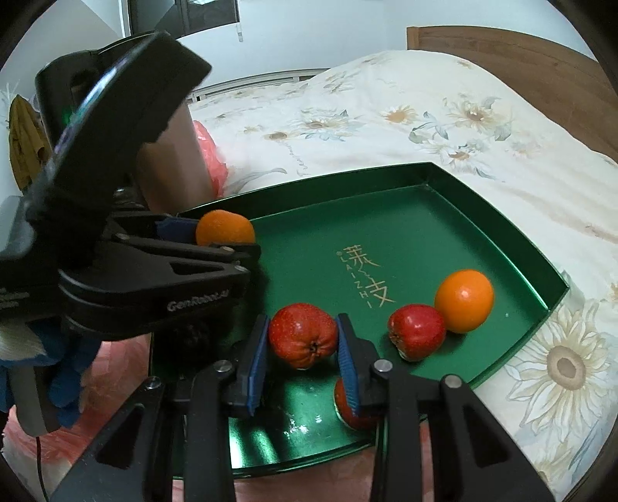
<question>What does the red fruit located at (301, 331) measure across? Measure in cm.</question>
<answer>Maybe 3.0 cm.</answer>
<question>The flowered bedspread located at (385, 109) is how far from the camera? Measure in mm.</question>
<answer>464 mm, roughly.</answer>
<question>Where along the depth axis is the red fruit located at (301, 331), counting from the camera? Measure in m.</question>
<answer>It's 0.099 m away.</answer>
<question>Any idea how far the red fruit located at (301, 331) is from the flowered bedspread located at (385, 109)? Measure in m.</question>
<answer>About 0.571 m apart.</answer>
